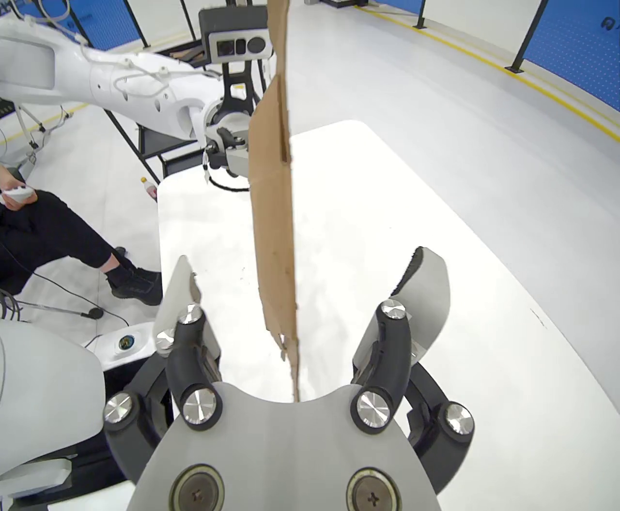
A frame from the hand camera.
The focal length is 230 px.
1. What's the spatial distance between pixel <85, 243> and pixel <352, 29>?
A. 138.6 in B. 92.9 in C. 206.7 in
A
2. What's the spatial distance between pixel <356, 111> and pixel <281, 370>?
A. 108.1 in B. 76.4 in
B
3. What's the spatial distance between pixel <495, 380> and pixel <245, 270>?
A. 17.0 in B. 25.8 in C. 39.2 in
A
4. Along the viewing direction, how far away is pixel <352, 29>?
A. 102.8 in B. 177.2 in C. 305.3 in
A
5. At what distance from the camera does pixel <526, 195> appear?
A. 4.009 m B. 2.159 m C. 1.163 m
C
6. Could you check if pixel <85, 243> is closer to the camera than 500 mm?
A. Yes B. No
B
